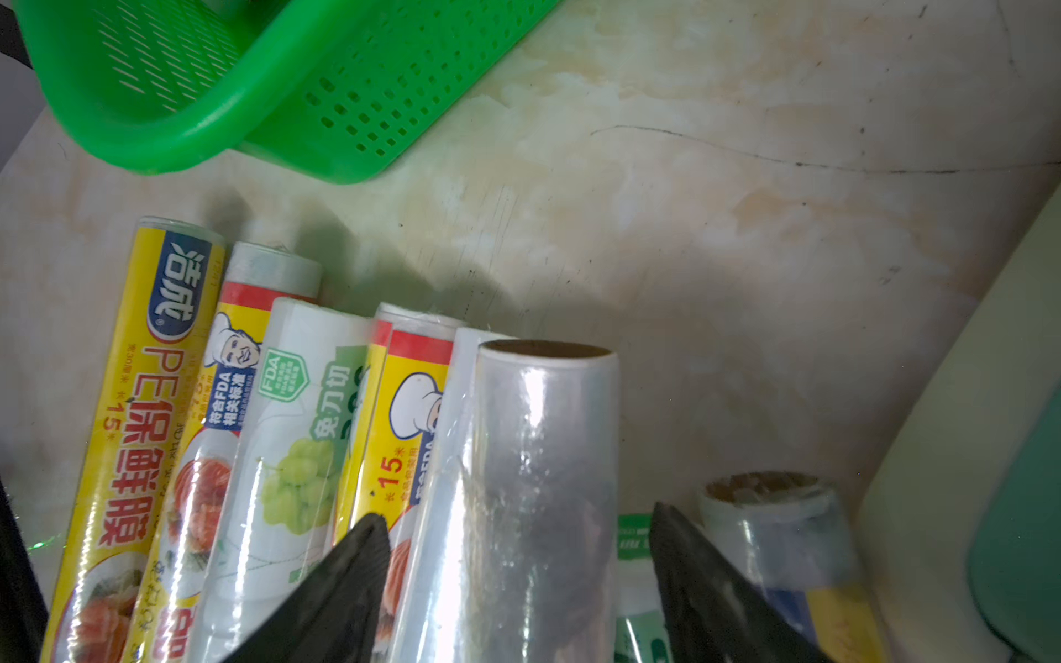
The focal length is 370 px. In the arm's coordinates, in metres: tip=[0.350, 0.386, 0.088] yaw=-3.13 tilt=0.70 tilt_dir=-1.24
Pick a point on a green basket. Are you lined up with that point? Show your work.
Green basket: at (345, 85)
Spot straight below the gripper: (519, 530)
Offset right in the image ≈ -0.070 m
Offset up in the image ≈ 0.139 m
Image right, in the arm's axes = (cos(yaw), sin(yaw)) = (cos(-3.13), sin(-3.13)) = (-1.000, -0.012)
Image up, in the arm's axes = (-sin(yaw), cos(yaw)) = (0.012, -1.000)
Move = offset right · image right + offset up · image up = -0.070 · (-1.000, -0.012) + 0.139 · (0.012, -1.000) = (0.072, -0.138) m
New position = tip + move = (0.350, 0.386) + (0.072, -0.138) = (0.422, 0.248) m
Length of the move = √(0.072² + (-0.138)²) = 0.156 m
Lined up (within 0.02 m)? 0.156 ≥ 0.02, so no
